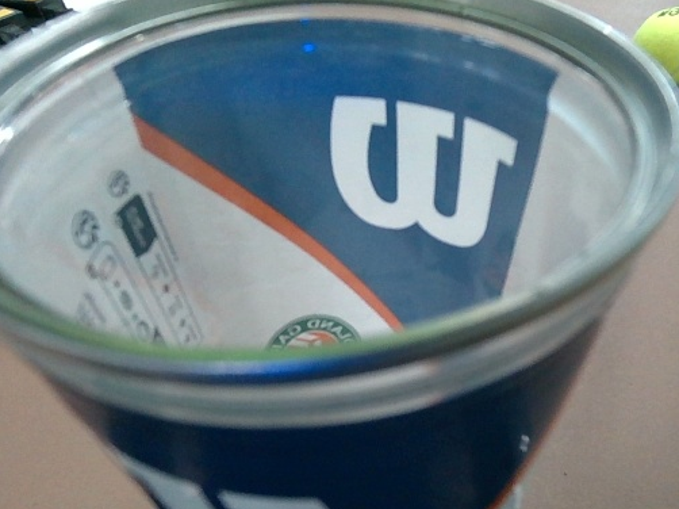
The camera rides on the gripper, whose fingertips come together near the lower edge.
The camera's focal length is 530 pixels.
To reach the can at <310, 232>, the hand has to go left.
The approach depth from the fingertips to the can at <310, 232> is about 1.2 cm.
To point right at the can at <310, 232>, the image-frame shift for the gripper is up.
